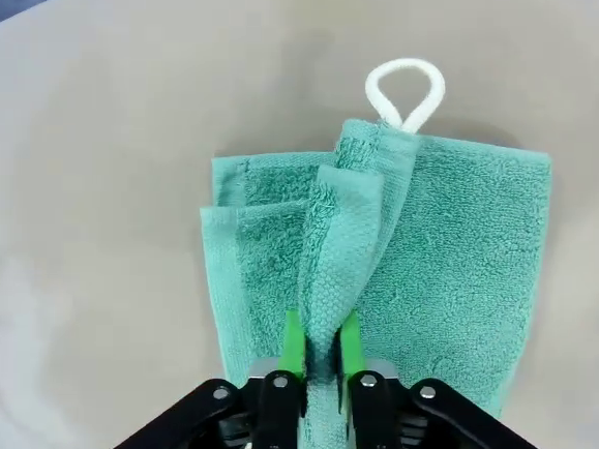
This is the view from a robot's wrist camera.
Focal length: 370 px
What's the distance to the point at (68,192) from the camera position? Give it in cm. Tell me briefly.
From where the picture was taken, the point at (68,192) is about 19.4 centimetres away.

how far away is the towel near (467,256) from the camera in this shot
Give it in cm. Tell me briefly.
The estimated depth of the towel near (467,256) from the camera is 16.1 centimetres.

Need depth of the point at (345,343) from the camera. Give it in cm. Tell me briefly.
The point at (345,343) lies at roughly 12.0 centimetres from the camera.

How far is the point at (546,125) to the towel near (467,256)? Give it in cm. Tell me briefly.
The point at (546,125) and the towel near (467,256) are 9.0 centimetres apart.

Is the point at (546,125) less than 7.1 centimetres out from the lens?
no

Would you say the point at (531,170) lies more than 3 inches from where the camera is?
yes

